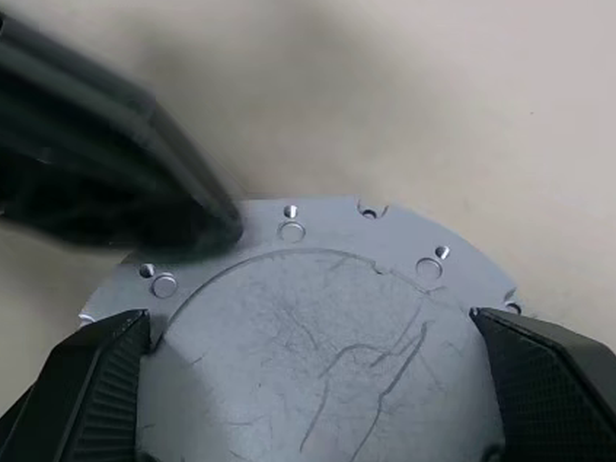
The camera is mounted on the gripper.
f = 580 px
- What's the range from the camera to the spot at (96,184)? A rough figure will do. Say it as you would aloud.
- eighty-seven millimetres
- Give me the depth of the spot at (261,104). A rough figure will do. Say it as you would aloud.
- one hundred seventy millimetres
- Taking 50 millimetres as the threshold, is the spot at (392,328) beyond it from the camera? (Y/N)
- Y
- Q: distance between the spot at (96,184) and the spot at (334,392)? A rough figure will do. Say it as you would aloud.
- forty-nine millimetres
